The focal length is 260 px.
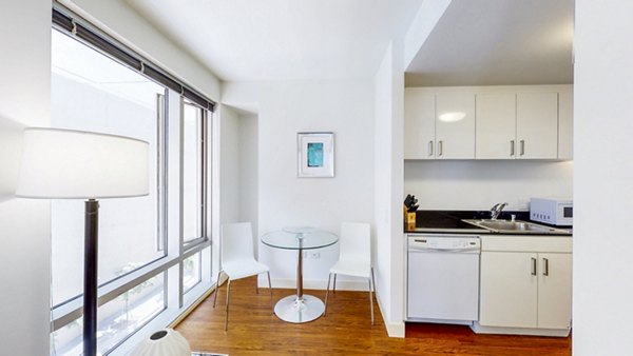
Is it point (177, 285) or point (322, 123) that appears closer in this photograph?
point (177, 285)

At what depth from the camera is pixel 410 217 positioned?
2.27 metres

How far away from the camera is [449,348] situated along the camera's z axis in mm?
2020

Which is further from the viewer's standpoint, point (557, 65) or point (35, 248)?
point (557, 65)

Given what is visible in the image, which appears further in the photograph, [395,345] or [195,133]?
[195,133]

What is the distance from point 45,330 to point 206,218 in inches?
75.0

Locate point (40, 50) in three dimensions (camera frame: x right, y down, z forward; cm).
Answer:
(-121, -56, 113)

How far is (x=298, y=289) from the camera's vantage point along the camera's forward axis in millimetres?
2594

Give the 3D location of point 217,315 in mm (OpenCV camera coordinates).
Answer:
(-939, 1311, 2443)

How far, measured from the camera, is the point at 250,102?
3.10 metres

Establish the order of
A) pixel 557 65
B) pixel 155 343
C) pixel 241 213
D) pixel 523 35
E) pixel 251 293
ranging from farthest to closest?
1. pixel 241 213
2. pixel 251 293
3. pixel 557 65
4. pixel 523 35
5. pixel 155 343

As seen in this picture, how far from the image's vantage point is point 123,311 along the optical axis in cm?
196

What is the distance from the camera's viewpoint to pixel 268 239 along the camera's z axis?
260 cm

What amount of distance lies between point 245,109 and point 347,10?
1950mm

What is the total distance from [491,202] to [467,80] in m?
1.30

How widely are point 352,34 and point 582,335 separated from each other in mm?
2147

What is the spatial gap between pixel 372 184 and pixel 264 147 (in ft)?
4.43

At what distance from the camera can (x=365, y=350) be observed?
197 centimetres

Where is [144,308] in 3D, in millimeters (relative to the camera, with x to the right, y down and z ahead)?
(-1454, 1099, 2164)

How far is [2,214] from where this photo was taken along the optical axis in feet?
3.29

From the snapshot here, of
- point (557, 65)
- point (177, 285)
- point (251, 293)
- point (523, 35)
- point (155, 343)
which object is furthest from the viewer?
point (251, 293)

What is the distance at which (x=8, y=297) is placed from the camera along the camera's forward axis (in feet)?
3.34

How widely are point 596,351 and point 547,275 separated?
2.12 metres
